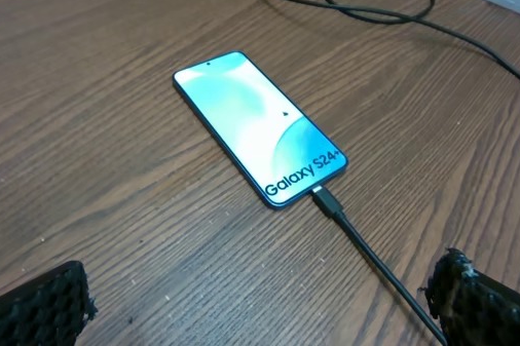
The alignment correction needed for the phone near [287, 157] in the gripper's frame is 2.6 centimeters right and 3.5 centimeters down.
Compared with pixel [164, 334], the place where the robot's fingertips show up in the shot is higher.
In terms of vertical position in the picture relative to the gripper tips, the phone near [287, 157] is further up.
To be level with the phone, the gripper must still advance 15.7 centimeters.
